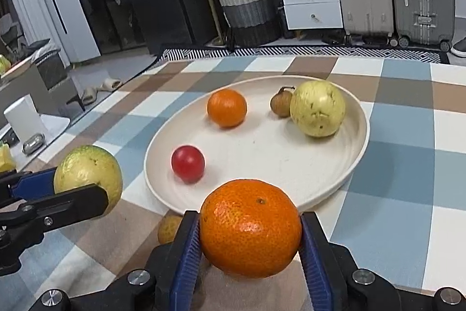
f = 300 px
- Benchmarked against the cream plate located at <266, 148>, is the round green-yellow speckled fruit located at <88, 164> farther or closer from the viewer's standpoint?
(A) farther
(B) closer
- (B) closer
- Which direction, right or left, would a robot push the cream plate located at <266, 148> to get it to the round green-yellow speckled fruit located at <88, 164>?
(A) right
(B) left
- (B) left
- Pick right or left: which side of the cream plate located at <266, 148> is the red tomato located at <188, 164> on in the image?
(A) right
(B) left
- (B) left
